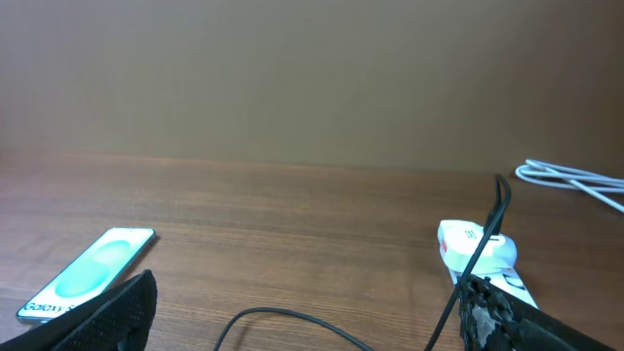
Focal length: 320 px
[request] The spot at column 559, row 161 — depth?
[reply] 58.7 centimetres.
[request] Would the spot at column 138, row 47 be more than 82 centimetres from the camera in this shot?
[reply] No.
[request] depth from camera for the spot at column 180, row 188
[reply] 55.2 centimetres.
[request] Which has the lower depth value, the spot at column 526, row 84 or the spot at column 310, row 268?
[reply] The spot at column 310, row 268.
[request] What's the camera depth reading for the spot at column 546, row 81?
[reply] 53.1 centimetres.
